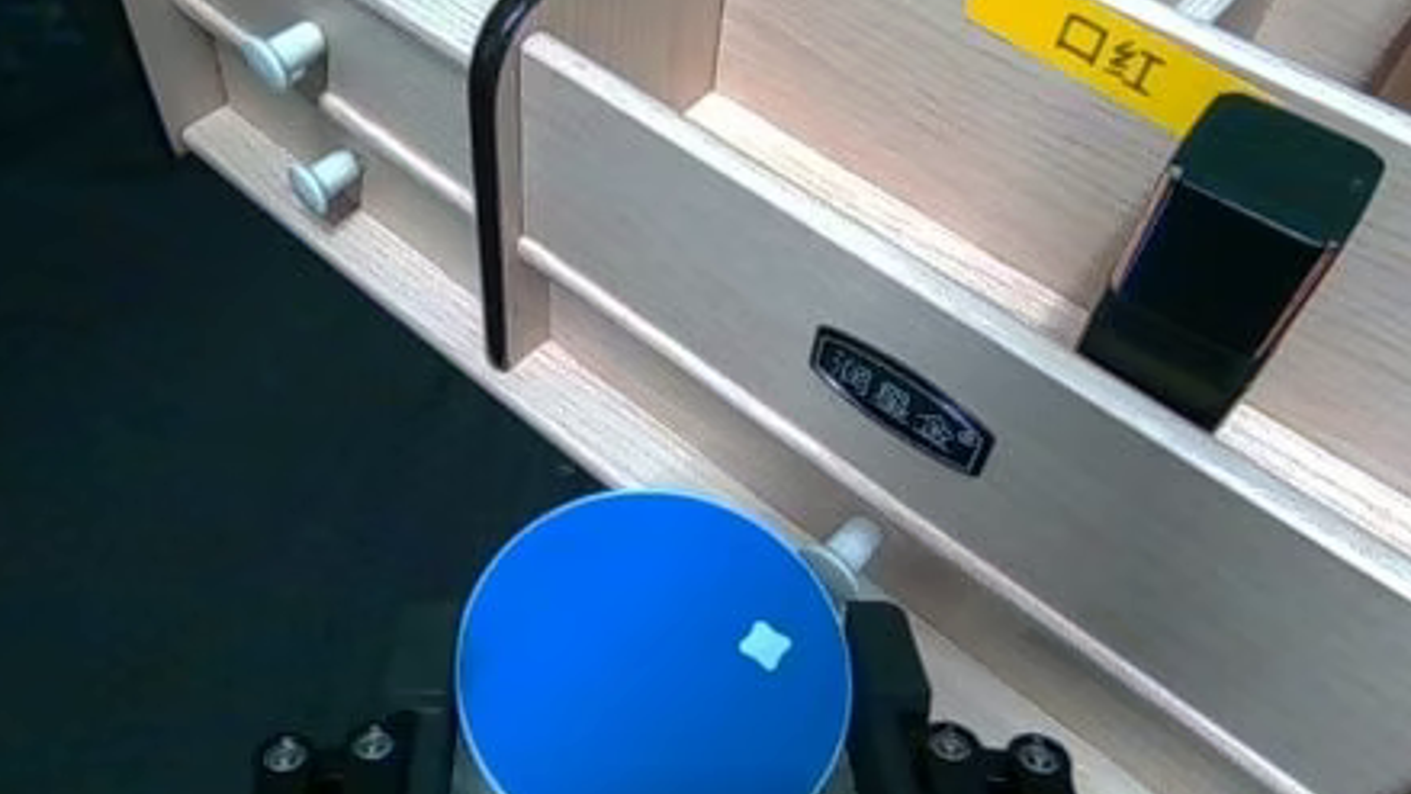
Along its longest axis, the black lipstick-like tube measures 38 mm.
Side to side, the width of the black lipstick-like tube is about 18 mm.
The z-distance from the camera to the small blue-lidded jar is 162 mm.
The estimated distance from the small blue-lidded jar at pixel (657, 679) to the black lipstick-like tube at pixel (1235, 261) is 86 mm.
